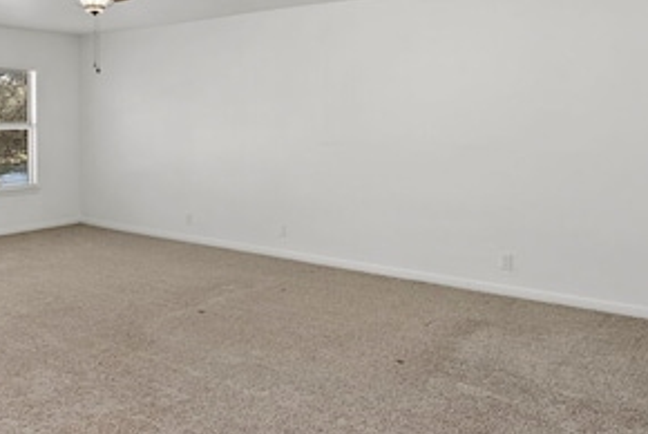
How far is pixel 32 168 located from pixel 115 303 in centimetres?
359

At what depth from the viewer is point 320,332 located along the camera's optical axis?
4.58 metres

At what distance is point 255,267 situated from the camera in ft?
20.8

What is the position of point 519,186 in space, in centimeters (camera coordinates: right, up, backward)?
(147, 27, -562)

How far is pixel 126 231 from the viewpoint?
7845 millimetres

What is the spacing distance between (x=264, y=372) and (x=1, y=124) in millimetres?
5188

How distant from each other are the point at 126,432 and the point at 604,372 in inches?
104

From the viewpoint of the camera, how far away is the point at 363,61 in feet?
20.1

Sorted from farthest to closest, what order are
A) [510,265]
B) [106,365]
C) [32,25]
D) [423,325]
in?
1. [32,25]
2. [510,265]
3. [423,325]
4. [106,365]

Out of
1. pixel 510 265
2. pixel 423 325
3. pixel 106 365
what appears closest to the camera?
pixel 106 365

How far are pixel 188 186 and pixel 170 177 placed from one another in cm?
28

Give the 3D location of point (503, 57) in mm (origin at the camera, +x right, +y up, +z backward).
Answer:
(1387, 1294, -5524)

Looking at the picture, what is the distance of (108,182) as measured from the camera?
26.2 ft

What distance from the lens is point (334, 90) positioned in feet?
20.7

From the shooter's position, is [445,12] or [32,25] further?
[32,25]

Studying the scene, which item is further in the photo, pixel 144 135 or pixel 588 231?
pixel 144 135

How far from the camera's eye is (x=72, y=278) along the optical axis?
220 inches

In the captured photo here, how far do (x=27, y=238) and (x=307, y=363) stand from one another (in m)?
4.60

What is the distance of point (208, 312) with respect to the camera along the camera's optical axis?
486cm

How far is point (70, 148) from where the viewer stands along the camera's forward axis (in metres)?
8.04

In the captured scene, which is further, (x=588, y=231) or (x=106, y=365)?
(x=588, y=231)

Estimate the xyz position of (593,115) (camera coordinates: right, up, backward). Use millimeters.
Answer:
(1901, 778, -5263)

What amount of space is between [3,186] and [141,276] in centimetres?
280
